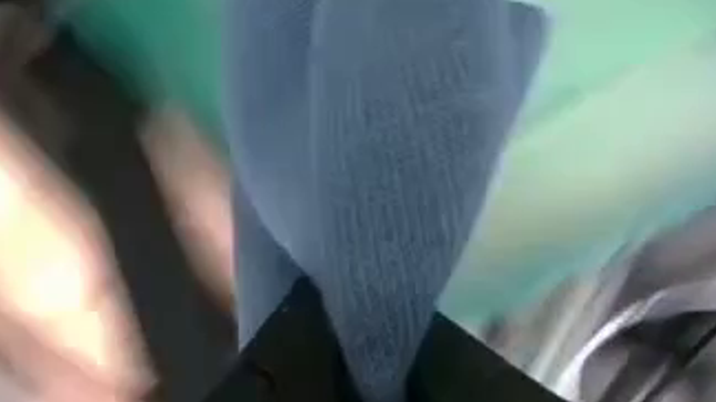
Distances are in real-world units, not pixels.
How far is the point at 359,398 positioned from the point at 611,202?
0.633 ft

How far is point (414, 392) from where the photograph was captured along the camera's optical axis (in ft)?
0.246

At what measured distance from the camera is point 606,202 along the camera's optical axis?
0.254 metres

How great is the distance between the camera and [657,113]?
0.254m

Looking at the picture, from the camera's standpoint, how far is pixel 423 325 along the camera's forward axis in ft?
0.274

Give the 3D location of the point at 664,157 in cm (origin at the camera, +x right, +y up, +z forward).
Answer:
(10.2, 1.5, 25.0)

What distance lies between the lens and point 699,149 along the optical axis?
246 mm

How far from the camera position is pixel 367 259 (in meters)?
0.087

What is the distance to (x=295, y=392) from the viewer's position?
68mm

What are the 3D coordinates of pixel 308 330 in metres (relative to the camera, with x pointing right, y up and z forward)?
(-0.006, -0.015, 0.083)

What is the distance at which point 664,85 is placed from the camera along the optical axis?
255 millimetres

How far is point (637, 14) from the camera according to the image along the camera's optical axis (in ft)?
0.821

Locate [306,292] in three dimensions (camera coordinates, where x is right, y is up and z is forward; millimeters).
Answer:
(-7, -12, 97)
